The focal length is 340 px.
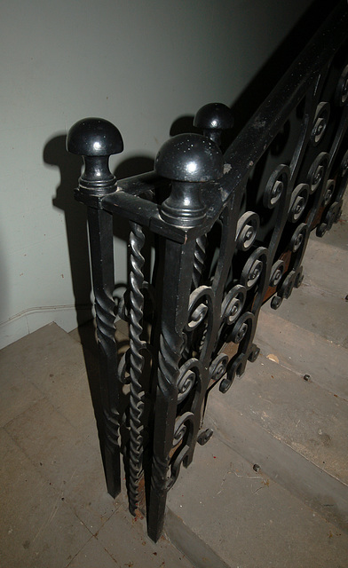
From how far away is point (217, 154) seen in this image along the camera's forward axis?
1.95 feet

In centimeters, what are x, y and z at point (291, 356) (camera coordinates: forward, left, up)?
(143, -49, -30)

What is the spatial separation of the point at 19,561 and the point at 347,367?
1.38 meters

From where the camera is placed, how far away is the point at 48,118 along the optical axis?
1660 mm

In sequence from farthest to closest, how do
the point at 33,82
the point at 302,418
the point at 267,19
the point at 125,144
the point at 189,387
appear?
the point at 267,19
the point at 125,144
the point at 33,82
the point at 302,418
the point at 189,387

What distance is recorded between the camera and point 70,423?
1.56 metres

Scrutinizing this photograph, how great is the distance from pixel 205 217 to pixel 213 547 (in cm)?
111

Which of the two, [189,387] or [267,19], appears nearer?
[189,387]

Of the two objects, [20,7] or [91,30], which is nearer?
[20,7]

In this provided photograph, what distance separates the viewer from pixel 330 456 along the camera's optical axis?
1.16 meters

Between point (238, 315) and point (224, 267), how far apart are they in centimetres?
28

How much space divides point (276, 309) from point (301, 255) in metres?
0.27

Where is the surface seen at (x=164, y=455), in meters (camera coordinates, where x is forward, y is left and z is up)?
(0.99, 0.03, -0.50)

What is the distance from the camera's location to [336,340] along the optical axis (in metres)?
1.39

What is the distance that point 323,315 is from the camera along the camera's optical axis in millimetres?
1497

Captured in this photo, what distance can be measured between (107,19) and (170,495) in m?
2.13

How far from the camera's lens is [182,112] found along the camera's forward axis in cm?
234

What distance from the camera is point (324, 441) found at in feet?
3.93

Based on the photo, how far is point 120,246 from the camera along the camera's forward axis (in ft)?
7.81

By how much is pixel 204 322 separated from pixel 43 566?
1015 mm

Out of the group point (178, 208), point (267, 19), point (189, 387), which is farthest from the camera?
point (267, 19)

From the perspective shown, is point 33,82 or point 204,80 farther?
point 204,80

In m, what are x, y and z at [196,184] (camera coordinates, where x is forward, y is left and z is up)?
(0.60, -0.04, 0.18)
